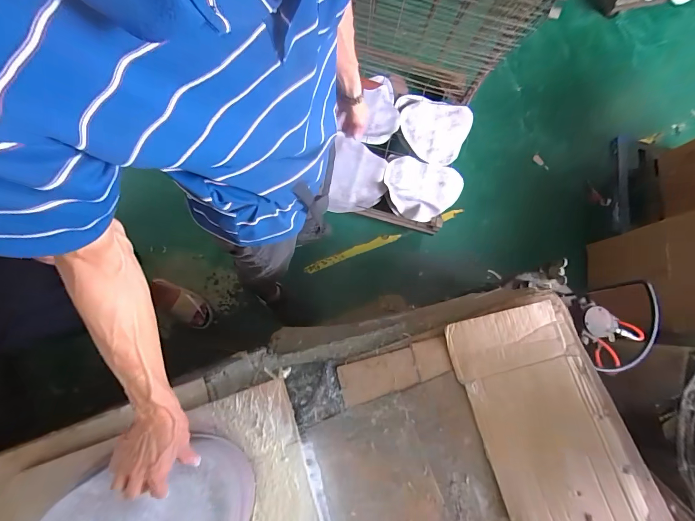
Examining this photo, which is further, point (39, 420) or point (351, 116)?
point (39, 420)

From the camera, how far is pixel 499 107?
1.822 m

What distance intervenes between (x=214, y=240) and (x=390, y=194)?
2.667 feet

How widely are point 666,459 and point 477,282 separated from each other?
2.635 feet

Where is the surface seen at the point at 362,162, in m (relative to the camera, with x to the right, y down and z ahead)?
(0.067, -0.433, 1.436)

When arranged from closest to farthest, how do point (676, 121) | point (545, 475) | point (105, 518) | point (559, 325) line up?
point (105, 518) → point (545, 475) → point (559, 325) → point (676, 121)

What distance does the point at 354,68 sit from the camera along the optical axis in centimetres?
64.0

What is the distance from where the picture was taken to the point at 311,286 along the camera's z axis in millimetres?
1485

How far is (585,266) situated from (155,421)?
183.5 cm

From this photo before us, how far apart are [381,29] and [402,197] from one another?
2.331 ft

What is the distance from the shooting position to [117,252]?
1.259ft

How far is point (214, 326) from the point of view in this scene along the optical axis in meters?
1.361

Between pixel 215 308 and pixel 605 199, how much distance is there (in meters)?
2.025

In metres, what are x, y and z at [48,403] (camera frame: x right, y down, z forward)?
(-1.135, 0.543, 1.230)

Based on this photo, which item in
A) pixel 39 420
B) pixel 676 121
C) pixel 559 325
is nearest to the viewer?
pixel 559 325

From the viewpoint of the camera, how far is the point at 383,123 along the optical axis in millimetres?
1491

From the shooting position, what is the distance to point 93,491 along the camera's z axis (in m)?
0.513

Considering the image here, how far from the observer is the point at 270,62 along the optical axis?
304 mm

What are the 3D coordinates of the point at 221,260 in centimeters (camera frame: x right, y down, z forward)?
(-57.3, -0.1, 147.1)

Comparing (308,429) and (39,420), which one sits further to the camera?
(39,420)

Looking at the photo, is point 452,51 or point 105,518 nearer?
point 105,518

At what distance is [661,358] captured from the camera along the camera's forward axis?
107.4cm

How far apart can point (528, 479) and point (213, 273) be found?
4.245 feet
